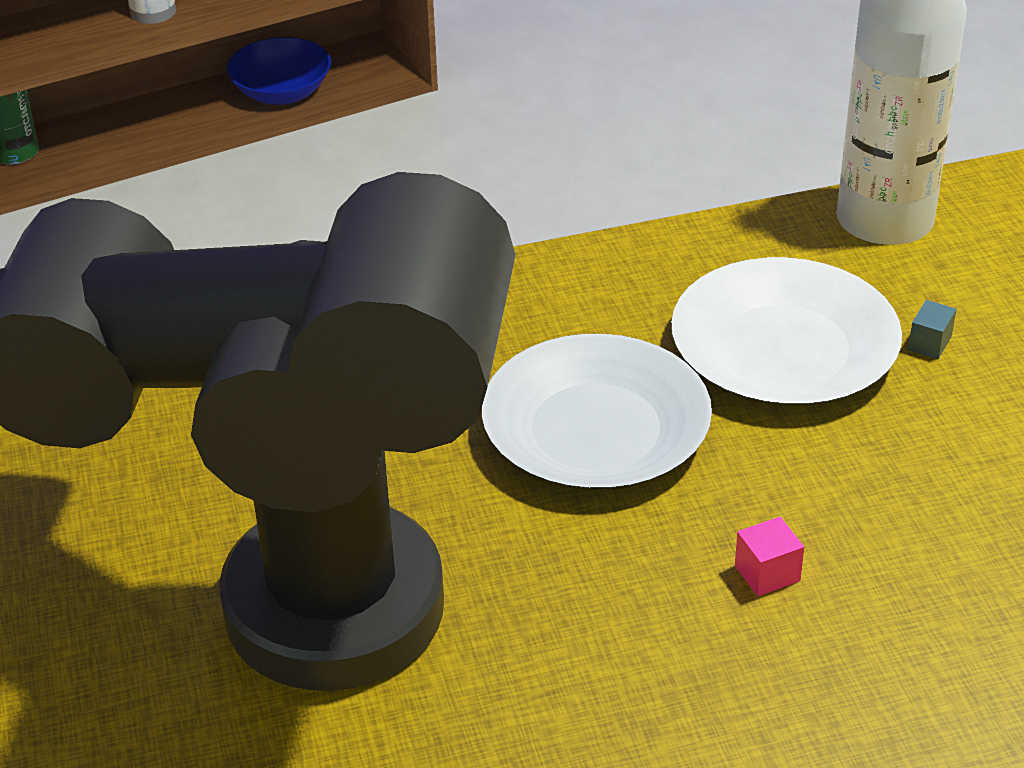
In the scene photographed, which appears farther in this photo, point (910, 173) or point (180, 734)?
point (910, 173)

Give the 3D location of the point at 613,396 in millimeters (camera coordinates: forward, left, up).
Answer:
(1360, -71, -9)

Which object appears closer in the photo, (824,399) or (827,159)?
(824,399)

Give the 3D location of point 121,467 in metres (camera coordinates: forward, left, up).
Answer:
(1.321, 0.266, -0.057)

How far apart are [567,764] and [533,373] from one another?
1.087 ft

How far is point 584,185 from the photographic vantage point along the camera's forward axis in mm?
2598

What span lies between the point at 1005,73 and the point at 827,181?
1.267 ft

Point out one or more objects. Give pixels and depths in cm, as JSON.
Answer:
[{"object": "block", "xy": [932, 329], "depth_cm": 137.5}]

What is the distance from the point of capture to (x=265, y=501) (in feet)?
3.545

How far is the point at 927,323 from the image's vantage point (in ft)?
4.524

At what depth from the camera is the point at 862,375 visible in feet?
4.443

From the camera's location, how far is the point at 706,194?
2577mm

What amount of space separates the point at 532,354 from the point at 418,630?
272 millimetres

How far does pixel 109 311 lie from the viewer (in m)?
1.113

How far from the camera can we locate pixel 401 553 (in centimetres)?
120.6

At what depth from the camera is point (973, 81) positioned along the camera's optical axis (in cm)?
277.1

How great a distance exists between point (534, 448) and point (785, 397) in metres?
0.177

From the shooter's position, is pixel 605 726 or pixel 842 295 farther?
pixel 842 295
